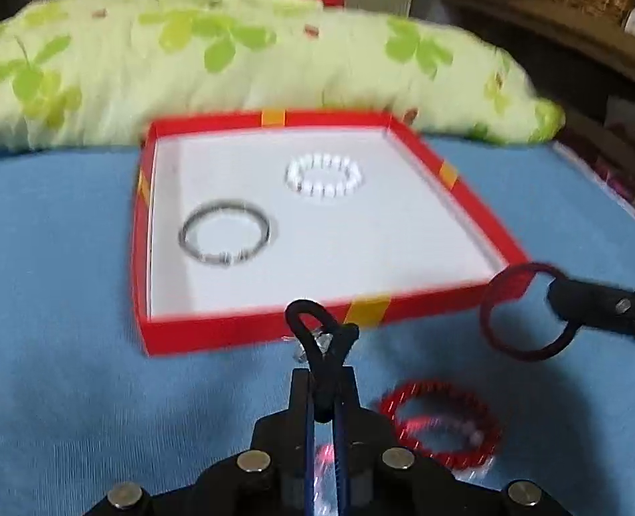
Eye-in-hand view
Prompt: Depth check: is the red tray at (249, 332) in front of the green flowered pillow at (249, 63) from the camera's point of view? Reply YES or NO.
Response: YES

Prompt: What depth does the camera see the surface at (183, 245) at? Report lengths in inches. Digits only.
Response: 10.5

Prompt: Tell me how far into the scene the surface at (443, 319) sits, measured from the camera. Report lengths in inches. Digits only.
Response: 9.9

Prompt: Check: the surface at (447, 434) nearer than 10 inches to camera? Reply YES or NO.
Response: YES

